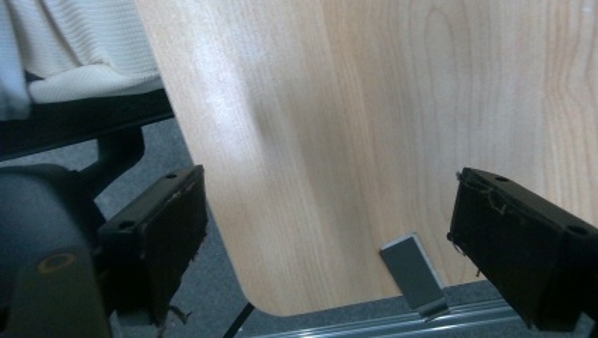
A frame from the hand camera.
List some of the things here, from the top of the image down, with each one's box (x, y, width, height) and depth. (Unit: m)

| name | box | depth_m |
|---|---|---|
| white knit cloth | [7, 0, 155, 103] | 0.210 |
| black office chair | [0, 90, 207, 247] | 0.071 |

